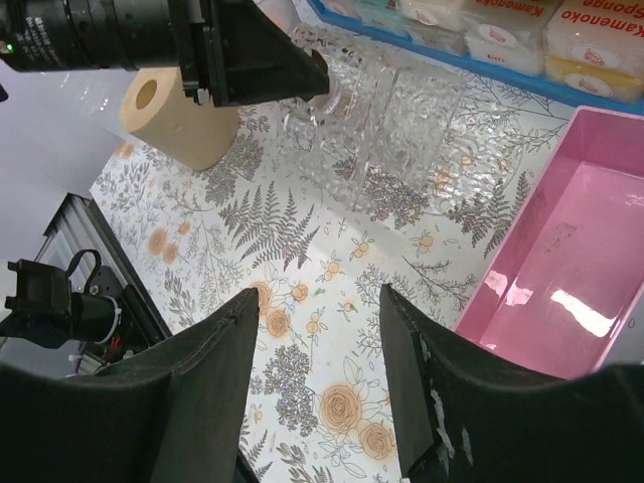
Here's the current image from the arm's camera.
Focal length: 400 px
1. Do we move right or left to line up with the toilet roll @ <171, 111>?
left
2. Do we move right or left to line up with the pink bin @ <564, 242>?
right
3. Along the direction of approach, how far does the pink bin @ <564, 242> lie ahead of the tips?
11 centimeters
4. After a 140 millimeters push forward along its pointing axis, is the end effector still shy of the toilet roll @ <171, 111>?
yes
